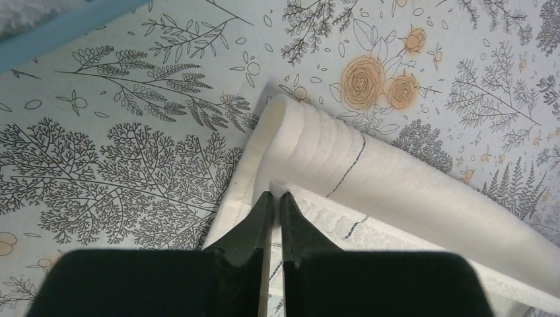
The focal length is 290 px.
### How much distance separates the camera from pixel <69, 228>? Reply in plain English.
From where the picture was taken, pixel <69, 228> is about 16.6 cm away.

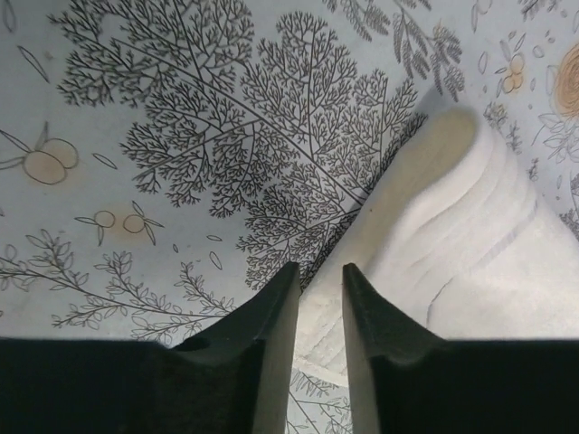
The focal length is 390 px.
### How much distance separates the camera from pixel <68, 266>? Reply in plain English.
From where the picture was taken, pixel <68, 266> is about 13.5 cm away.

